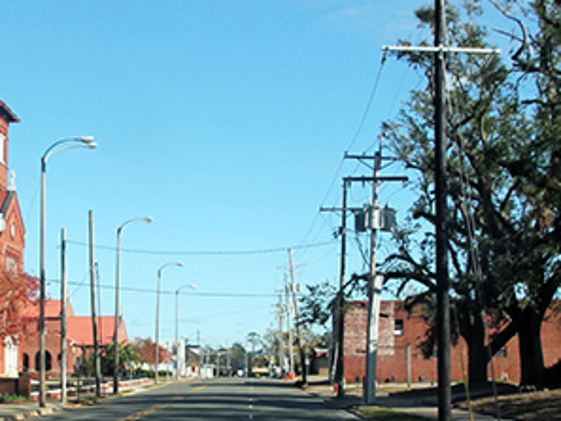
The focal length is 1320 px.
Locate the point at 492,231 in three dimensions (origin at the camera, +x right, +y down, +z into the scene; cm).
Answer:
(740, 70, 4767)

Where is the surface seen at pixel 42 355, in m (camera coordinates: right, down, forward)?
(-9.53, 5.82, 52.56)

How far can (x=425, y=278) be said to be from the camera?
54159 mm

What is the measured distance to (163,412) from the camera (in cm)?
4774

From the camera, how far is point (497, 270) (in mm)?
42577

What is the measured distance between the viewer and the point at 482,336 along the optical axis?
52.5 m

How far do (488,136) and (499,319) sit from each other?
1428cm

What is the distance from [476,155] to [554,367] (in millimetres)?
14880

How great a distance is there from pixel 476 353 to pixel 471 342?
6.07 ft

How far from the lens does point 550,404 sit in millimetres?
41607

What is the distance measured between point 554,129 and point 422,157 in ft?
50.4

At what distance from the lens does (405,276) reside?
54.6 metres

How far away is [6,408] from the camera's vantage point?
5061 cm

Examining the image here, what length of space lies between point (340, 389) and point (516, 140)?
26316 mm

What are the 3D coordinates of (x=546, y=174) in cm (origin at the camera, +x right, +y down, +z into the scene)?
(777, -108, 3975)

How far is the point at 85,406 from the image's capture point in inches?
2210

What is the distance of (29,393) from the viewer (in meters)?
64.5
